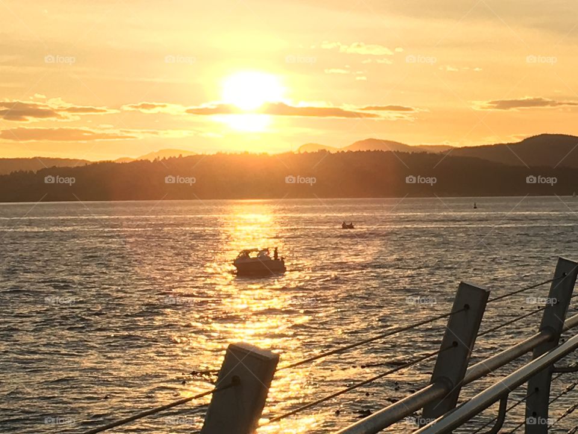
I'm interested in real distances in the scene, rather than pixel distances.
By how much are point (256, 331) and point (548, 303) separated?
4601 centimetres

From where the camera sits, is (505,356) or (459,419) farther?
(505,356)

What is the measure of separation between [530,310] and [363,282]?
24383 mm

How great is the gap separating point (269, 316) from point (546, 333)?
2070 inches

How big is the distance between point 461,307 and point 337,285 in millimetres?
71650

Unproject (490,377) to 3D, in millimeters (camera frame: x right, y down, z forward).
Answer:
(9320, 7425, 36656)

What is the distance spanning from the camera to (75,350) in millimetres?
45500

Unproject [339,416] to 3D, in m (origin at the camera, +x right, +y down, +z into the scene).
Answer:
(1.98, 7.76, 30.80)

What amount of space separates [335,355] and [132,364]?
34.7ft

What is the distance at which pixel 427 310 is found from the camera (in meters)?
55.5

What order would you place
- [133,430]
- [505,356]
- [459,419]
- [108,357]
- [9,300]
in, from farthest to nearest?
[9,300]
[108,357]
[133,430]
[505,356]
[459,419]

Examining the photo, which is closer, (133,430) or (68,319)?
(133,430)

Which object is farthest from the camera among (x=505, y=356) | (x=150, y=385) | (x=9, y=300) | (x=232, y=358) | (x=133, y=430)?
(x=9, y=300)

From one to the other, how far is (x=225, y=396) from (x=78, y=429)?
29.7 meters

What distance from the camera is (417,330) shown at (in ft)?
158

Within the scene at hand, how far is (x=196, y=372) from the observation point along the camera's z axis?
3772cm

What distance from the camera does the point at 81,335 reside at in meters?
50.3

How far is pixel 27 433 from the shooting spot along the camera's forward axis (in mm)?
29641

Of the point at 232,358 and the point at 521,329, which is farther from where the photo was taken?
the point at 521,329

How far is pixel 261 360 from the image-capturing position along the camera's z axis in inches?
90.3

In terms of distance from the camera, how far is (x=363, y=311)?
5722 cm

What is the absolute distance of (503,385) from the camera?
3.89m

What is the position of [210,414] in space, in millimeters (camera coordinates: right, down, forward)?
(-235, 590, 2369)
